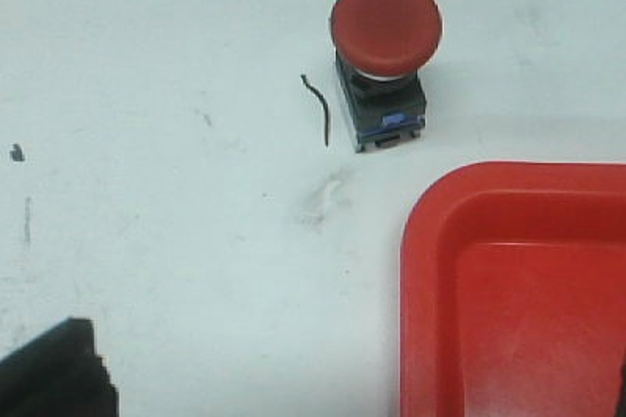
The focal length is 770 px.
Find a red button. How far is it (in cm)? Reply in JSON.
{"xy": [386, 21], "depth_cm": 26.1}
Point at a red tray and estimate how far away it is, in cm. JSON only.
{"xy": [537, 265], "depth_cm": 30.9}
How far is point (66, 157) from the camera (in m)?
0.32
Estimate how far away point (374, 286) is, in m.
0.31
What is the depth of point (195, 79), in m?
0.33
